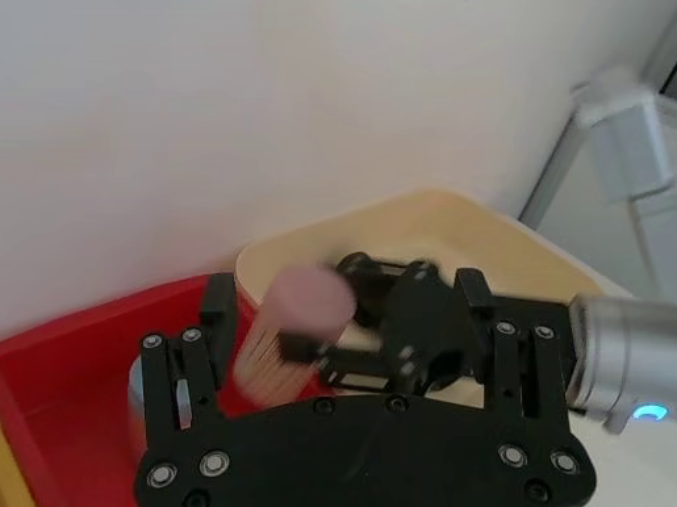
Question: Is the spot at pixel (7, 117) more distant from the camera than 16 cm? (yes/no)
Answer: Yes.

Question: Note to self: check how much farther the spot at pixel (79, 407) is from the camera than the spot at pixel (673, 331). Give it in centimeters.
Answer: 13.9

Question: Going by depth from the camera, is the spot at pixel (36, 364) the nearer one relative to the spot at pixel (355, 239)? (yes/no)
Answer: Yes.

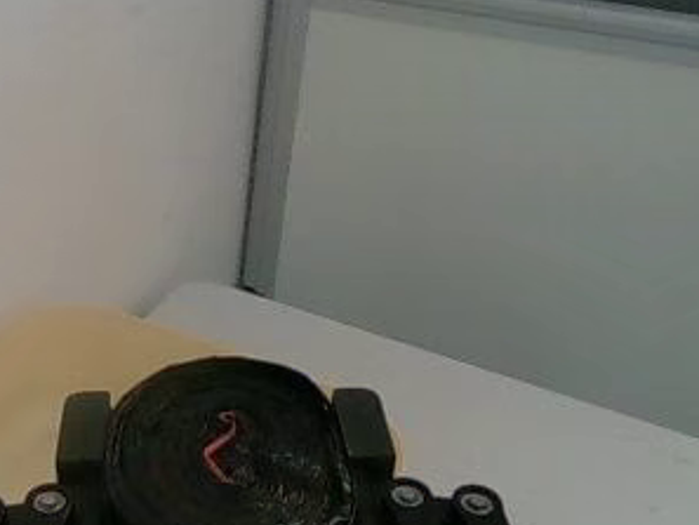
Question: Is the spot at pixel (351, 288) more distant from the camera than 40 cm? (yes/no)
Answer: Yes.

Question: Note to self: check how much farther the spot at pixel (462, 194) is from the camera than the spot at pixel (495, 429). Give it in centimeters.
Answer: 18.7

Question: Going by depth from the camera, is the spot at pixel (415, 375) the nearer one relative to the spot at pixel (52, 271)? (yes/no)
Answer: No.

